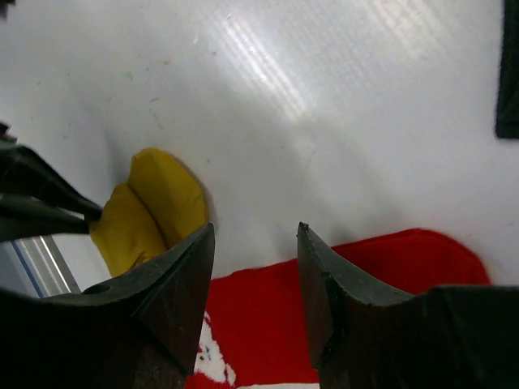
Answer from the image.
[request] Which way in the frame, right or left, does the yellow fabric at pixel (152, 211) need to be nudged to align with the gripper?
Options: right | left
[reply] right
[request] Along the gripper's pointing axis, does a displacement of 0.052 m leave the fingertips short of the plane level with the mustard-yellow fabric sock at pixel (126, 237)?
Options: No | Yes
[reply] No
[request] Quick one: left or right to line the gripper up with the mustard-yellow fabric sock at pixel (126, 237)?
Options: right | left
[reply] left
